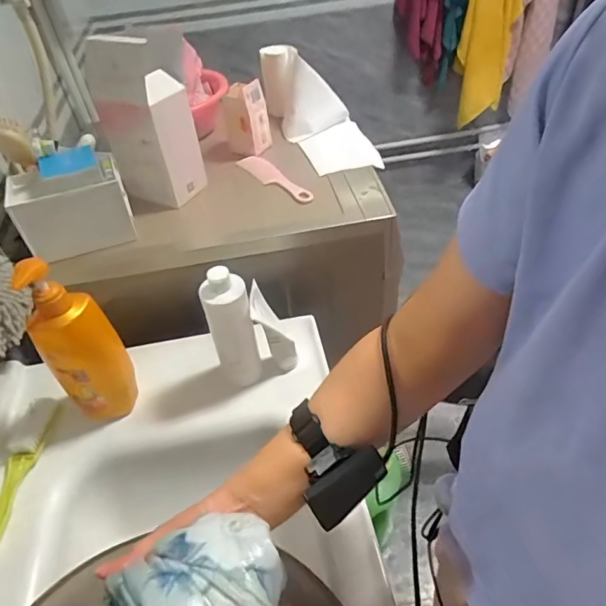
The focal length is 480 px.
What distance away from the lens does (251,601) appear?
33.2 centimetres

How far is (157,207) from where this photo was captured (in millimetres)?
866

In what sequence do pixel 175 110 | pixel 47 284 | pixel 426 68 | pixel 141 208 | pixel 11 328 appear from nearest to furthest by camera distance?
pixel 47 284, pixel 11 328, pixel 175 110, pixel 141 208, pixel 426 68

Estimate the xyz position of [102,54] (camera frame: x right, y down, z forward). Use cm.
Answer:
(-28.6, -35.3, 68.2)

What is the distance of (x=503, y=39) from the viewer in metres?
1.933

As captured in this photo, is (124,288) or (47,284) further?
(124,288)

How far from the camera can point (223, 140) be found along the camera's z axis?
976mm

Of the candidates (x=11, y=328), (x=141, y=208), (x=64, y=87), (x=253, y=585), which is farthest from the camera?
(x=64, y=87)

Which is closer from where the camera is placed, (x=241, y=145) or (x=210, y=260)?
(x=210, y=260)

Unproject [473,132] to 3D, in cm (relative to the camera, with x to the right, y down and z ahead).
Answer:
(81.1, -81.1, 227.7)

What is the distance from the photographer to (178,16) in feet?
5.291

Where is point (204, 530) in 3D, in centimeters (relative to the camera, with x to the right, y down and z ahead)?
(-7.5, 17.3, 36.5)

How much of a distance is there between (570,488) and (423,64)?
6.732 feet

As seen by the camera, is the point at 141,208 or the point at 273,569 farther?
the point at 141,208

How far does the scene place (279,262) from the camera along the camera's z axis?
2.622 feet

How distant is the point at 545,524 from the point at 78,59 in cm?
156.1

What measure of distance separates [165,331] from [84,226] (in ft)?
0.720

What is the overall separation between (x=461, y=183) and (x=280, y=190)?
194.8cm

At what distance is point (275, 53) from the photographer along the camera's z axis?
1.003 m

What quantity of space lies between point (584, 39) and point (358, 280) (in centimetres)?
60.1

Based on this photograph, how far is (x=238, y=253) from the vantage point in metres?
0.786

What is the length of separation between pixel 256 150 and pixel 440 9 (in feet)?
4.406

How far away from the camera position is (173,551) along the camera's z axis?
362 mm
